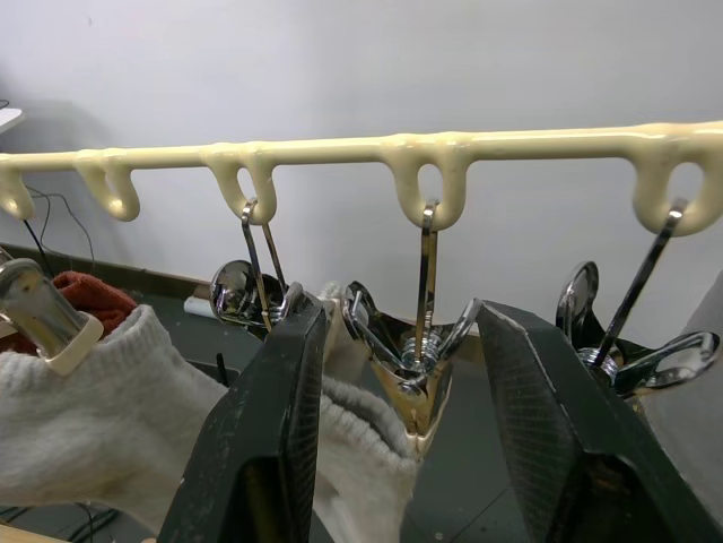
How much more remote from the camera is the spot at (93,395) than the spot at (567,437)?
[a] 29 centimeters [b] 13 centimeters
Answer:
[b] 13 centimeters
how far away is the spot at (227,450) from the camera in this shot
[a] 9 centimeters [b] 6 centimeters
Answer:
[b] 6 centimeters
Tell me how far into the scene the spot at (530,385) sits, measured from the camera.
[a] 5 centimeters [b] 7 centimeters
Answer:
[b] 7 centimeters
